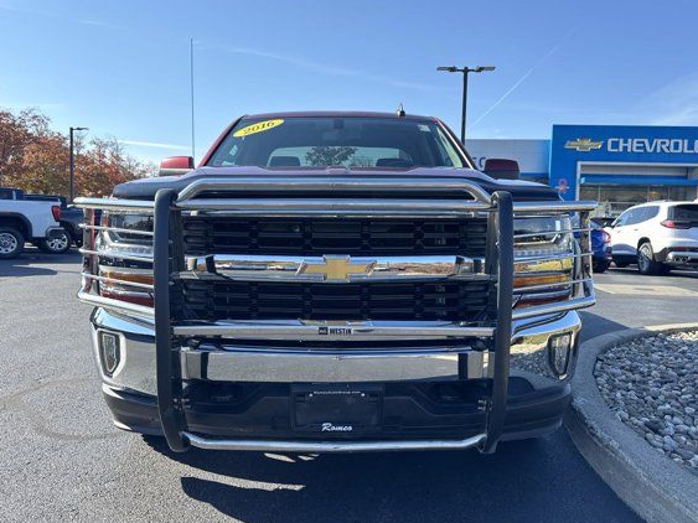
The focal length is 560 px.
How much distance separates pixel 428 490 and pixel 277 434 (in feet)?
3.30

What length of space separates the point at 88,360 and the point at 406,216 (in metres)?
3.90

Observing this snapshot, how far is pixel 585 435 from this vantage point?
327 cm

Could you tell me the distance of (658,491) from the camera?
257 centimetres

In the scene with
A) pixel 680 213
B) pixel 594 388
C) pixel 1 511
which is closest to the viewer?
pixel 1 511

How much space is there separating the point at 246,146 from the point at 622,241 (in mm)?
12323

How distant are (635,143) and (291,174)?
1345 inches

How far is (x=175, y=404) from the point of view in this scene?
216 cm

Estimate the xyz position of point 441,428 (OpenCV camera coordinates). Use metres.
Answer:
(0.37, 0.66, 2.21)

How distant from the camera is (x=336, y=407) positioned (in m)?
2.19

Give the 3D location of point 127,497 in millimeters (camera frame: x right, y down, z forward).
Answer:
(-1066, 1134, 2686)

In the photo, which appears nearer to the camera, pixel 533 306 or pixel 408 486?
pixel 533 306

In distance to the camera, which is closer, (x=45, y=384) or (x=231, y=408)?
(x=231, y=408)

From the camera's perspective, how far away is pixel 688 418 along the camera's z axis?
11.4 feet

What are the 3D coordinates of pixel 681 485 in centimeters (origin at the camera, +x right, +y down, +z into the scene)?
(152, 102, 257)

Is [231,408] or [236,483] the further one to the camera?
[236,483]

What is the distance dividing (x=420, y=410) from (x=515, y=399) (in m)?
0.44

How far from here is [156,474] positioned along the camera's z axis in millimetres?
2922

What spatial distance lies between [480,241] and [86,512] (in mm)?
2144

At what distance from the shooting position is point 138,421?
7.93 feet

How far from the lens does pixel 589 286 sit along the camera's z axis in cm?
251

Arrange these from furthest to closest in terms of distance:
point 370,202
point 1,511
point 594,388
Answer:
point 594,388
point 1,511
point 370,202

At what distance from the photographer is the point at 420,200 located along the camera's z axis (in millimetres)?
2186
